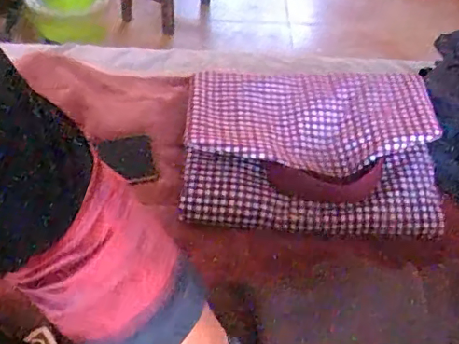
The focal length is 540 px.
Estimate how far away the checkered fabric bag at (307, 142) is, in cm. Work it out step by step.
Edge pixels: (185, 127), (440, 134)
Physical size ≈ 33.7 cm
Size in the image = √((440 − 185)² + (134 − 127)²) = 255 px
Distance from the camera = focal length × physical size ÷ size in the image = 540 × 33.7 ÷ 255 = 71.4 cm
